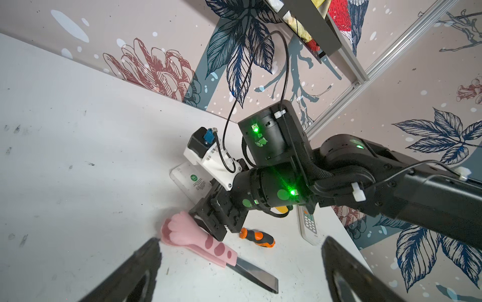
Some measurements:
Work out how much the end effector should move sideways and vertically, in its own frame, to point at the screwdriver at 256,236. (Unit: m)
Right: 0.038 meters; down: 0.224 meters.
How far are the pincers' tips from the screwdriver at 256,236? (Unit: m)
0.286 meters.
